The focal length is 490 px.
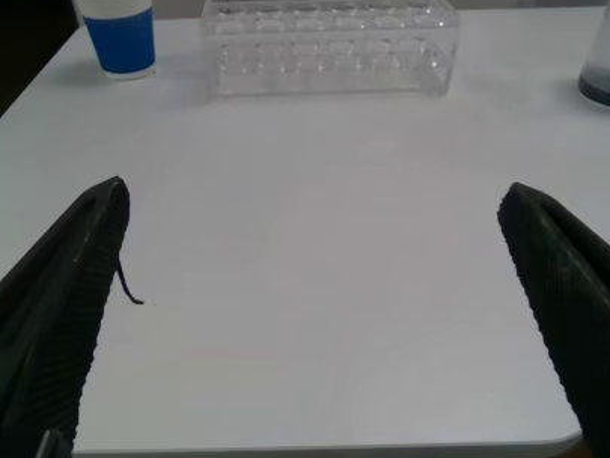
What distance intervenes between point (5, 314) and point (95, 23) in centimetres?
46.9

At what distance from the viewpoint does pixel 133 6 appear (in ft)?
1.484

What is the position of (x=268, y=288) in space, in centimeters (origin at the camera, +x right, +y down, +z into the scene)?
(-2.2, 3.6, 29.6)

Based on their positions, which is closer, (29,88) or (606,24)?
(606,24)

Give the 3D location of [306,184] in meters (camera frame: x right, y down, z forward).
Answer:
(0.000, -0.034, 0.374)

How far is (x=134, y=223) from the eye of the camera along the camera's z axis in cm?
33.5

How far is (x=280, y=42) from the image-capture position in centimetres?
44.8

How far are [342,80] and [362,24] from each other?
5.4cm

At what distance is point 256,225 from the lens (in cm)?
33.8

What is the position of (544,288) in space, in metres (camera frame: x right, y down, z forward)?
(0.049, 0.012, 0.103)

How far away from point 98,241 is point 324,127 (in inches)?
14.08

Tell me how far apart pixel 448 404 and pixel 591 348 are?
0.560 feet

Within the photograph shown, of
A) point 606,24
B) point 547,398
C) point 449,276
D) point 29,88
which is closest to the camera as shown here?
point 547,398

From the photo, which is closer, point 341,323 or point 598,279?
point 598,279

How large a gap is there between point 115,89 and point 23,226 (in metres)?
0.212

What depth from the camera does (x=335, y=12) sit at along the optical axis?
470 millimetres

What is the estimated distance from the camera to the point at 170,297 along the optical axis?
0.947ft

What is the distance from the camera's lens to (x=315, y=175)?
1.255 feet

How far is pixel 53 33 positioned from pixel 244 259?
2.833 metres

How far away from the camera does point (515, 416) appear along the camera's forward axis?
0.242m

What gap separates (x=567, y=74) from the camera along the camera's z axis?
0.522 metres

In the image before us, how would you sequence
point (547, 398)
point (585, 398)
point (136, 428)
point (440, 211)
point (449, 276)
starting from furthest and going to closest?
1. point (440, 211)
2. point (449, 276)
3. point (547, 398)
4. point (136, 428)
5. point (585, 398)

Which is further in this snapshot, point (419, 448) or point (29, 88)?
point (29, 88)
